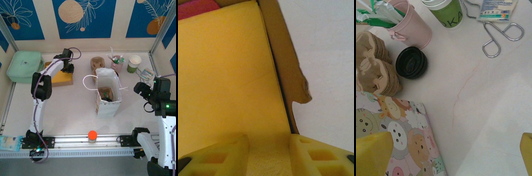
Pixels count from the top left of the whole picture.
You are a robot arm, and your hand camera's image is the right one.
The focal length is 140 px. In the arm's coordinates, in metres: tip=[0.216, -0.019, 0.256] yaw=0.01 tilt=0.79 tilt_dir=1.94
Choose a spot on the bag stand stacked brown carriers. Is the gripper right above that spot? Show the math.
Bag stand stacked brown carriers: at (371, 66)
Going straight down, the gripper lands at: (493, 131)
Offset right in the picture ~ -0.307 m
Offset up in the picture ~ 0.167 m
Picture right, in the arm's axes = (cos(yaw), sin(yaw)) = (cos(0.01), sin(0.01)) = (1.000, 0.010)
Picture up, in the arm's axes = (-sin(yaw), cos(yaw)) = (-0.010, 1.000)
Move = offset right * picture right + offset up * picture up = -0.307 * (1.000, 0.010) + 0.167 * (-0.010, 1.000) = (-0.309, 0.164) m
Goal = tip + move = (0.216, -0.019) + (-0.309, 0.164) = (-0.093, 0.145) m
Length of the move = sqrt((-0.309)**2 + 0.164**2) = 0.350 m
Lined up (within 0.02 m)? 0.350 >= 0.02, so no
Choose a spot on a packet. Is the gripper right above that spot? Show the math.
Packet: at (495, 7)
Going straight down, the gripper lands at: (493, 131)
Offset right in the picture ~ 0.027 m
Offset up in the picture ~ 0.312 m
Picture right, in the arm's axes = (cos(yaw), sin(yaw)) = (cos(0.01), sin(0.01)) = (1.000, 0.010)
Picture up, in the arm's axes = (-sin(yaw), cos(yaw)) = (-0.010, 1.000)
Move = offset right * picture right + offset up * picture up = 0.027 * (1.000, 0.010) + 0.312 * (-0.010, 1.000) = (0.024, 0.312) m
Goal = tip + move = (0.216, -0.019) + (0.024, 0.312) = (0.240, 0.293) m
Length of the move = sqrt(0.024**2 + 0.312**2) = 0.313 m
Lined up (within 0.02 m)? 0.313 >= 0.02, so no
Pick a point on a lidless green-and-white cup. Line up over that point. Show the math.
Lidless green-and-white cup: at (446, 13)
Going straight down, the gripper lands at: (493, 131)
Offset right in the picture ~ -0.086 m
Offset up in the picture ~ 0.276 m
Picture right, in the arm's axes = (cos(yaw), sin(yaw)) = (cos(0.01), sin(0.01)) = (1.000, 0.010)
Picture up, in the arm's axes = (-sin(yaw), cos(yaw)) = (-0.010, 1.000)
Move = offset right * picture right + offset up * picture up = -0.086 * (1.000, 0.010) + 0.276 * (-0.010, 1.000) = (-0.089, 0.275) m
Goal = tip + move = (0.216, -0.019) + (-0.089, 0.275) = (0.127, 0.256) m
Length of the move = sqrt((-0.089)**2 + 0.275**2) = 0.289 m
Lined up to begin with (within 0.02 m)? 0.289 >= 0.02, so no
